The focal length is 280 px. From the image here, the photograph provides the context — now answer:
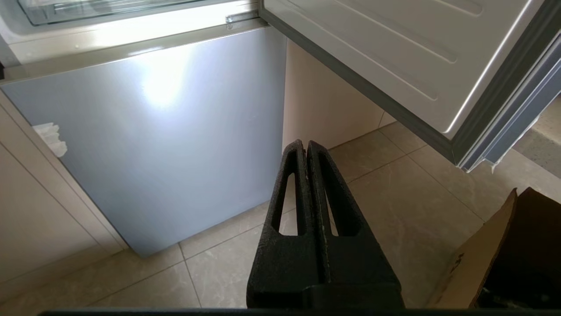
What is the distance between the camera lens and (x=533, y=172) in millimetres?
1414

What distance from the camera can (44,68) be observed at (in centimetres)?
57.4

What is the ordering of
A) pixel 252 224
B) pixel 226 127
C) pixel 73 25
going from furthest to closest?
pixel 252 224
pixel 226 127
pixel 73 25

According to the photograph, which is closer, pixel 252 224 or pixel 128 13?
pixel 128 13

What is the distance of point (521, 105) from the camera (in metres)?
0.342

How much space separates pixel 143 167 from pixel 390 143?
1.209 m

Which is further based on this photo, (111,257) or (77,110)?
(111,257)

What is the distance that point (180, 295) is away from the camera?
102.4 cm

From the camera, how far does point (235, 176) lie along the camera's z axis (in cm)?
104.6

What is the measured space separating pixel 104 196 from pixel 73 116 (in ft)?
0.915

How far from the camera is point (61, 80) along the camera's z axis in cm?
56.8

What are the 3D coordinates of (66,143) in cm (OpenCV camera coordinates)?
(-50.1, -3.4, 65.2)

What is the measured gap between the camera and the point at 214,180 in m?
0.998

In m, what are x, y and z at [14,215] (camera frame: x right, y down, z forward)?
(-0.754, 0.162, 0.790)

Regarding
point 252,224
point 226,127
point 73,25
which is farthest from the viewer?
point 252,224

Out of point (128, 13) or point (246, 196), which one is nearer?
point (128, 13)

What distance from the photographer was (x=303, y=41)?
2.037 ft

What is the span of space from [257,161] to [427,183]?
85.9cm

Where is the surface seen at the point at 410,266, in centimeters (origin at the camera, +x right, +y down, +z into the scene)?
(50.4, 42.8, 111.0)

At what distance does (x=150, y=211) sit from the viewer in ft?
3.069

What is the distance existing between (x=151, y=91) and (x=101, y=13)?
0.595ft

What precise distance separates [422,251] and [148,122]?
1114mm

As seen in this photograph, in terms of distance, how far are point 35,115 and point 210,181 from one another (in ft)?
1.685
